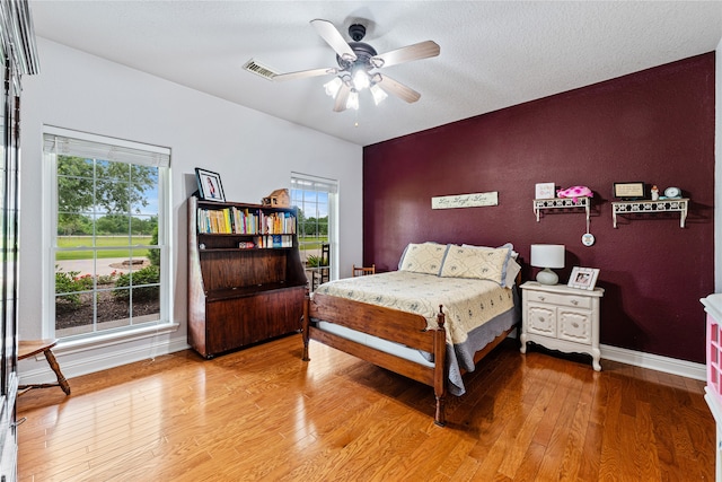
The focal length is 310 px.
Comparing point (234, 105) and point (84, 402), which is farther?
point (234, 105)

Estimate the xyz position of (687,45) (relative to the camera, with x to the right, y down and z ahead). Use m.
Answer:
(2.61, -1.56, 2.50)

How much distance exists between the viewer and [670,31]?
2318 millimetres

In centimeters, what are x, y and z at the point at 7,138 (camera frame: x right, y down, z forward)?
(-137, -40, 121)

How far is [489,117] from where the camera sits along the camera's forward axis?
3848mm

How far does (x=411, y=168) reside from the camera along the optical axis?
4.66 m

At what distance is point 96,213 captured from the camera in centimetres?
283

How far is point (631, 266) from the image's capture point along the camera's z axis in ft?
9.75

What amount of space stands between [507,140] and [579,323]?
2147 mm

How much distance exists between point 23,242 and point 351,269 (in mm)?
3627

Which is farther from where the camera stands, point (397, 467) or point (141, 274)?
point (141, 274)

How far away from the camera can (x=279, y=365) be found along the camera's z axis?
2.89 m

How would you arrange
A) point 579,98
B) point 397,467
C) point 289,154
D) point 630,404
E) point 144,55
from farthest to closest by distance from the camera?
point 289,154
point 579,98
point 144,55
point 630,404
point 397,467

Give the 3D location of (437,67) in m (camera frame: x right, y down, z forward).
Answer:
(0.68, -1.55, 2.80)

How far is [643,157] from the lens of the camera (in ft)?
9.53

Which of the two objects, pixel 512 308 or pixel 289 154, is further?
pixel 289 154

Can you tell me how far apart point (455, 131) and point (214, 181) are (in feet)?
10.0

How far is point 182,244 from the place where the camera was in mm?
3279

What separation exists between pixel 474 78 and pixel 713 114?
6.37ft

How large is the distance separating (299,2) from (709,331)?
2.68 meters

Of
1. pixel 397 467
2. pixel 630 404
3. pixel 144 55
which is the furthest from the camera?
pixel 144 55

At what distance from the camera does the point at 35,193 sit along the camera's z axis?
245 centimetres

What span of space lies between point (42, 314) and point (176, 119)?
207 cm
